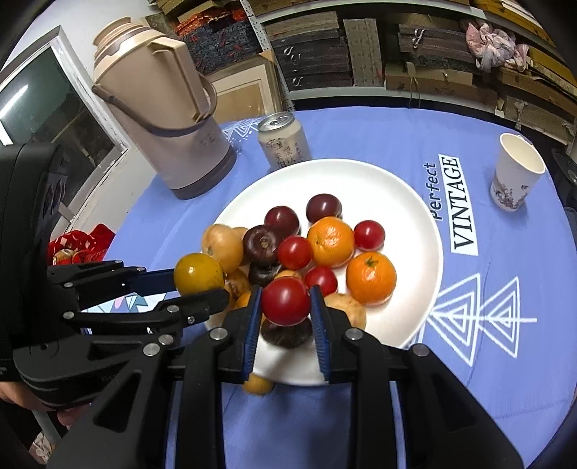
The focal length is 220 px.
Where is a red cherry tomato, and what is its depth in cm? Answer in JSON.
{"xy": [285, 300], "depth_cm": 10.6}
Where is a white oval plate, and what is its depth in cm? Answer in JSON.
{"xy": [369, 192], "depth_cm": 24.6}
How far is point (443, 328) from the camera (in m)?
0.152
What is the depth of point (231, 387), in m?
0.182
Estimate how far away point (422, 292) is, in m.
0.158
